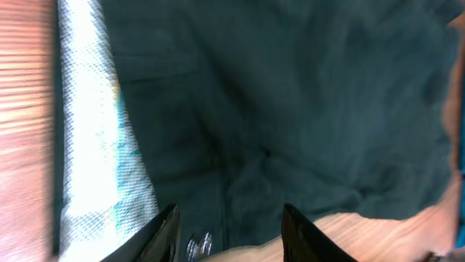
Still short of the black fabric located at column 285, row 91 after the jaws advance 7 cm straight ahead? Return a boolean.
true
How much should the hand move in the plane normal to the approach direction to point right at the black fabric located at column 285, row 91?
4.5 cm right / 1.4 cm up
